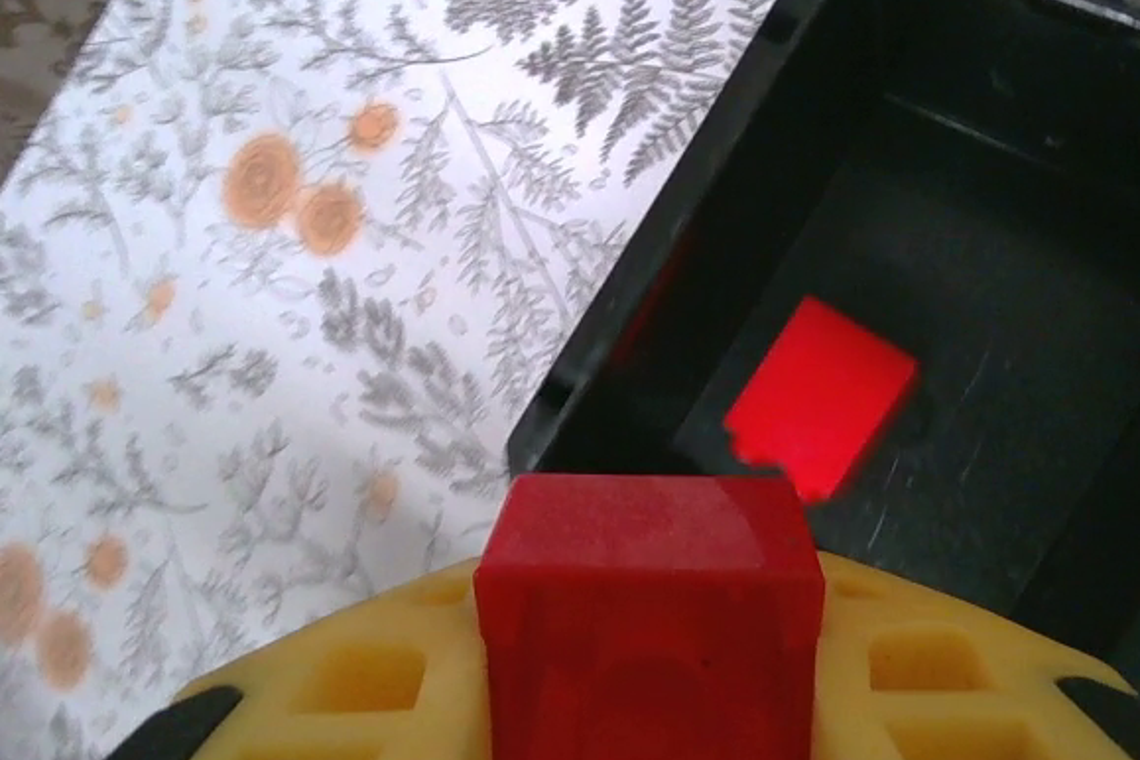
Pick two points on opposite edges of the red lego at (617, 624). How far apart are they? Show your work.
Physical span ≈ 2.9 cm
Endpoints: (481, 624), (820, 624)
Span in pixels = 820 - 481 = 339 px
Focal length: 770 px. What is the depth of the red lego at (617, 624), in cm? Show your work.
Depth = focal length × physical span / span in pixels = 770 × 2.9 / 339 = 6.6 cm
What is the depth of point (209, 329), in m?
0.304
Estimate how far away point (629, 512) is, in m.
0.075
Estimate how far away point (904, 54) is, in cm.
19.5
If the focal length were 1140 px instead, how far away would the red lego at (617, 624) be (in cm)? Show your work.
Depth = focal length × physical span / span in pixels = 1140 × 2.9 / 339 = 9.8 cm
